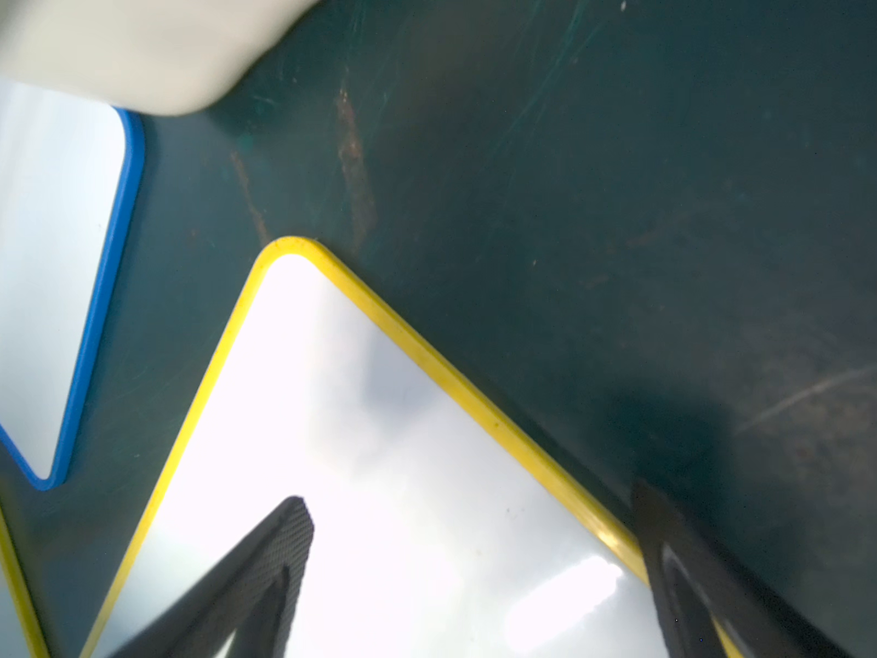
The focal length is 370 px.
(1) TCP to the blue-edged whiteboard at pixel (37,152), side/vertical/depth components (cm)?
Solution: 23.0cm to the left, 7.1cm up, 14.7cm forward
